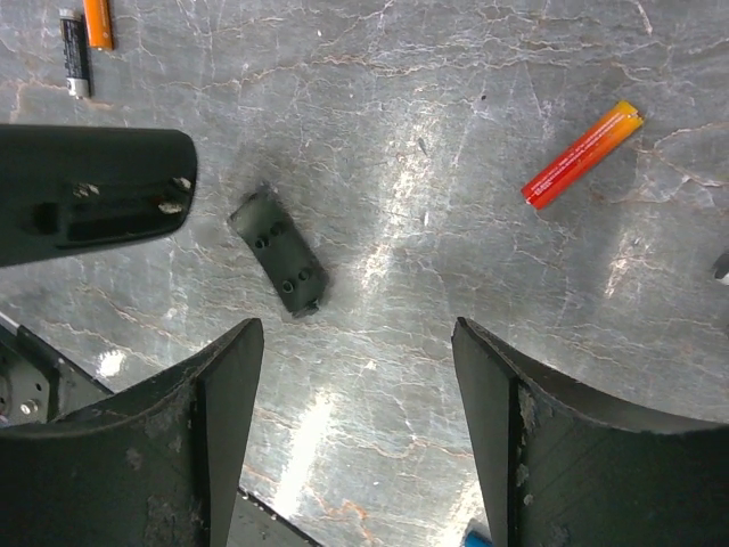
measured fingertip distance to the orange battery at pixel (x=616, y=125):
4.2 inches.
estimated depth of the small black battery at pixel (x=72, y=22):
9.0 inches.
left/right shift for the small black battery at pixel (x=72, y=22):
Left by 5.8 inches.
